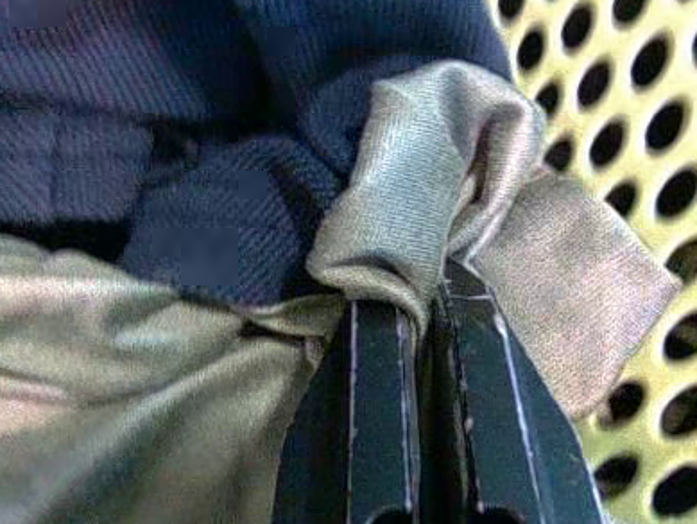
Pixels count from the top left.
<question>i need the depth for the surface at <43, 521>
Answer in a sentence.</question>
<answer>The surface at <43, 521> has a depth from the camera of 8.9 cm.</answer>
<question>How far is the surface at <33, 289> to the surface at <160, 133>? Answer in a sentence.</question>
<answer>The 3D distance between the surface at <33, 289> and the surface at <160, 133> comes to 3.1 cm.</answer>
<question>Next: the surface at <636, 29> or the surface at <33, 289>, which is closer to the camera? Answer in a sentence.</question>
<answer>Of the surface at <636, 29> and the surface at <33, 289>, the shallower in depth is the surface at <33, 289>.</answer>
<question>What depth does the camera see the surface at <160, 133> at? Answer in a sentence.</question>
<answer>From the lens, the surface at <160, 133> is about 11.4 cm away.</answer>
<question>Camera distance of the surface at <244, 413>? Answer in a sentence.</question>
<answer>Relative to the camera, the surface at <244, 413> sits at a depth of 9.6 cm.</answer>
